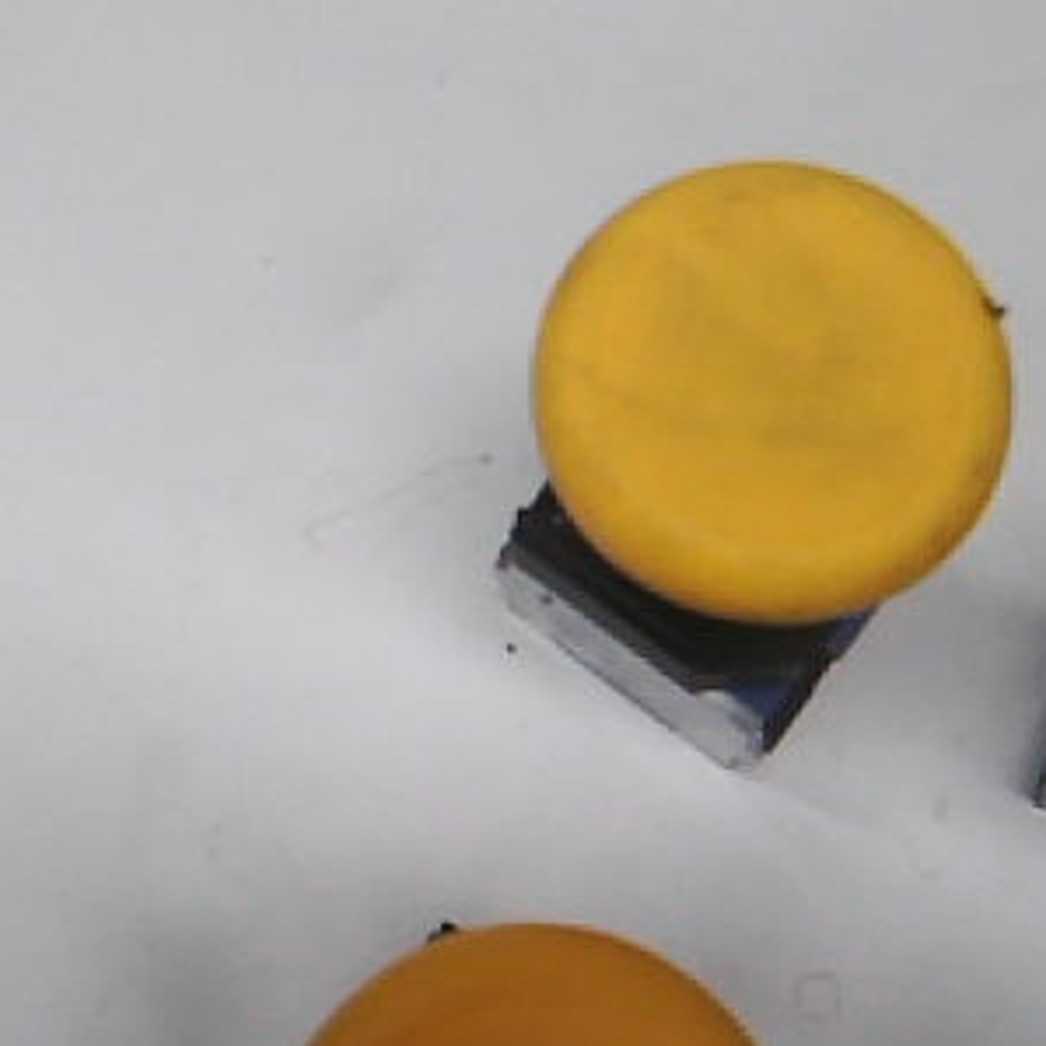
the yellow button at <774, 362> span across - 37 mm
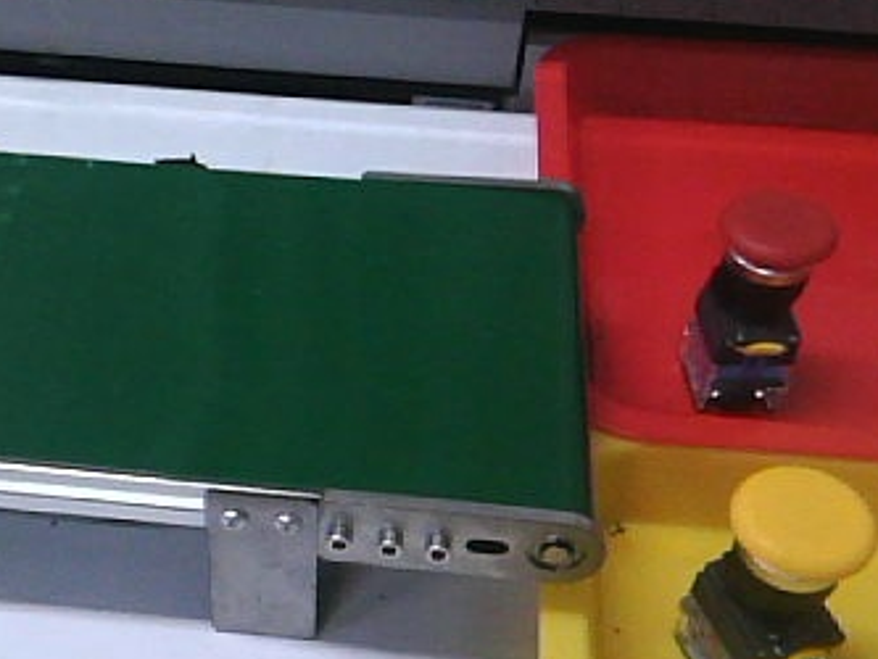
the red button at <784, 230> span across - 36 mm
